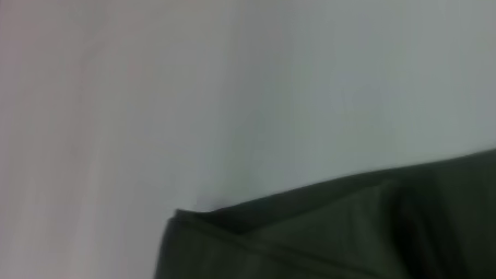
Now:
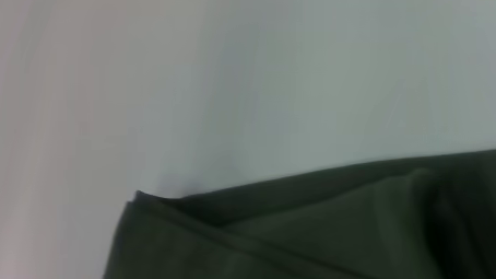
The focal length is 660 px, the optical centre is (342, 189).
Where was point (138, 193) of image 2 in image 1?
[177, 210]
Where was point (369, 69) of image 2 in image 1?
[351, 97]
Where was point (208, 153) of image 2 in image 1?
[230, 172]
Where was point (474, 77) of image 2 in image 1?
[429, 101]
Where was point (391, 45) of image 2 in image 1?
[367, 77]
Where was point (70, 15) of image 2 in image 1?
[110, 57]
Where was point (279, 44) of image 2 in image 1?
[280, 78]
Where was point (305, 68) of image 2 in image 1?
[302, 98]
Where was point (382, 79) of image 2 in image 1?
[361, 105]
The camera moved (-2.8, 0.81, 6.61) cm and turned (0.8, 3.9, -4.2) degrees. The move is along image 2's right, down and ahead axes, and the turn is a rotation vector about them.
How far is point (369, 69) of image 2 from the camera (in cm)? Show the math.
Match in image 1: (351, 97)
Lens distortion: small
With the camera's turn undone = (351, 97) rotated by (-0.8, -3.9, 4.2) degrees = (312, 106)
Parallax in x = 312 - 369 = -57 px
Pixels from centre = 312 - 342 = -30 px
Depth = (focal length * move right - pixels from centre * move ahead) / parallax = (660 * (-2.8) - (-30) * 6.61) / (-57) = (-1848 - (-198.3)) / (-57) = -1649.7 / (-57) = 28.9 cm
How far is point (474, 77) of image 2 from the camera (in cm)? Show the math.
Match in image 1: (429, 101)
Lens distortion: small
With the camera's turn undone = (429, 101) rotated by (-0.8, -3.9, 4.2) degrees = (389, 116)
Parallax in x = 389 - 474 = -85 px
Pixels from centre = 389 - 342 = 47 px
Depth = (focal length * move right - pixels from centre * move ahead) / parallax = (660 * (-2.8) - 47 * 6.61) / (-85) = (-1848 - 310.67) / (-85) = -2158.67 / (-85) = 25.4 cm
